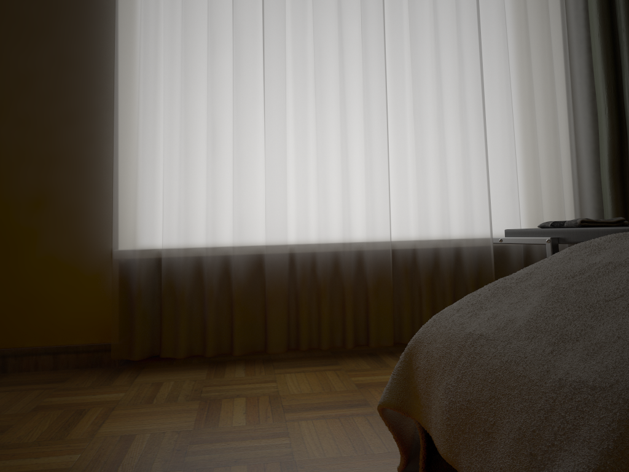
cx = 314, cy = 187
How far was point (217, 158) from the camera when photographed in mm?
2279

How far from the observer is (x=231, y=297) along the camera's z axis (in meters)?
2.25

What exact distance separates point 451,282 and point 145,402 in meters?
1.32

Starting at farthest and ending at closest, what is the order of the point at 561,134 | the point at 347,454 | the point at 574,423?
the point at 561,134, the point at 347,454, the point at 574,423

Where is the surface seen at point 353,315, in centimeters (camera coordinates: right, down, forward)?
(16, 54, 228)

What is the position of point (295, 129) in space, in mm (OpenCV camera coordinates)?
(-84, -250, 2344)

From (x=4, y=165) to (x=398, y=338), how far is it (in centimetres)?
181

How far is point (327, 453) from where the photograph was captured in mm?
1298

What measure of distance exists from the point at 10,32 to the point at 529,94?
2.29 meters

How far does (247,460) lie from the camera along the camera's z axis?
1.28 meters

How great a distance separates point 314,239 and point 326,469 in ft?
3.87

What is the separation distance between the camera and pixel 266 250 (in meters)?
2.26

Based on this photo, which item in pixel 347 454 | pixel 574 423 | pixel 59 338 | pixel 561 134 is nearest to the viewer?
pixel 574 423

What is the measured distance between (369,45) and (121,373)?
5.60 ft

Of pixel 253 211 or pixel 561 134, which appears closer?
pixel 253 211

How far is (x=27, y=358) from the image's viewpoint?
219 cm

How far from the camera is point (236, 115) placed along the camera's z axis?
2.28 metres

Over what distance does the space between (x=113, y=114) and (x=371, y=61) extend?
115 centimetres

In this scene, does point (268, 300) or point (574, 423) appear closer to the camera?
point (574, 423)

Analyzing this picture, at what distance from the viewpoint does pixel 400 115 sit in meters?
2.40

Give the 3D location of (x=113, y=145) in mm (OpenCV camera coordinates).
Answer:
(-830, -172, 2238)

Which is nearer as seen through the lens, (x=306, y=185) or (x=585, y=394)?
(x=585, y=394)

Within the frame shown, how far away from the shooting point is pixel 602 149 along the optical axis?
8.04ft
